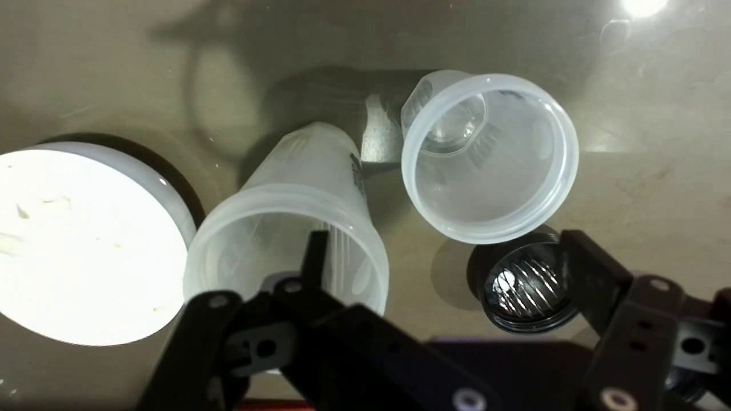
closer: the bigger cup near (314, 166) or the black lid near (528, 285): bigger cup
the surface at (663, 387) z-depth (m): 0.073
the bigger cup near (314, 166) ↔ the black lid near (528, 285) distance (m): 0.242
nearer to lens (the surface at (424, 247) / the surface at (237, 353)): surface at (237, 353)
